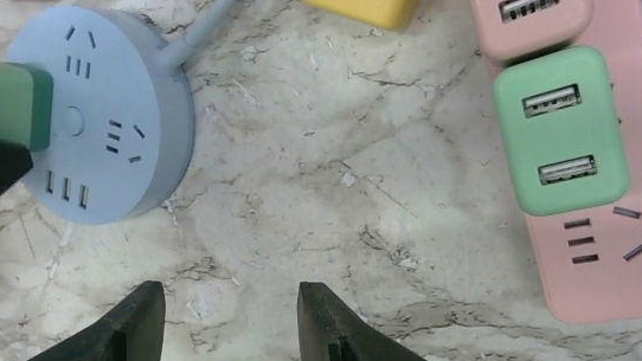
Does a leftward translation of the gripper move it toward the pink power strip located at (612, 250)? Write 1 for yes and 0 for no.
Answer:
0
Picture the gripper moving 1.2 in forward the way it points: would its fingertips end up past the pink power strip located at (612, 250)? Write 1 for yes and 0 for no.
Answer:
1
